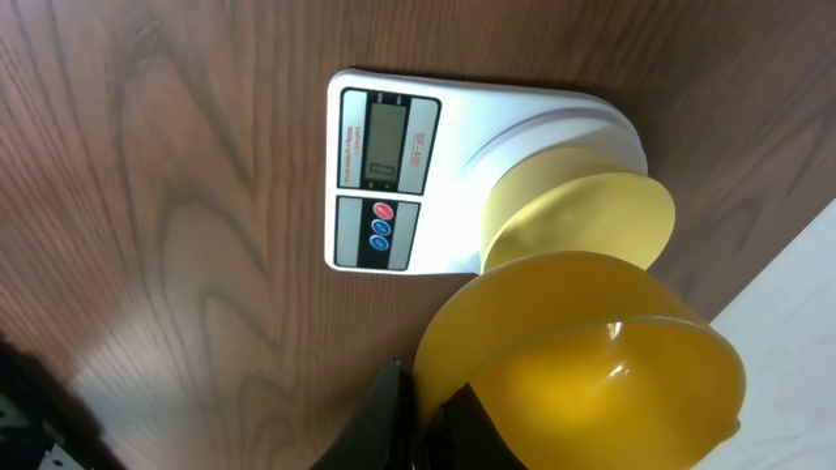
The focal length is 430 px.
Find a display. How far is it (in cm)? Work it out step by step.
Location: (387, 122)
Edge pixels: (368, 141), (400, 145)
Size in the image = sqrt((400 - 368)^2 + (145 - 141)^2) = 32 px
Real size: about 1.9 cm
Distance = focal length * real size / size in the image = 430 * 1.9 / 32 = 25.5 cm
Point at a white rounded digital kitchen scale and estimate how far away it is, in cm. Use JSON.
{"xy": [436, 197], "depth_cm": 28.2}
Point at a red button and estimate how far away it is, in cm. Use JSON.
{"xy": [384, 213], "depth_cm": 28.9}
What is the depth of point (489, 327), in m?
0.08
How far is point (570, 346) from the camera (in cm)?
10.6
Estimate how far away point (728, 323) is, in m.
0.53
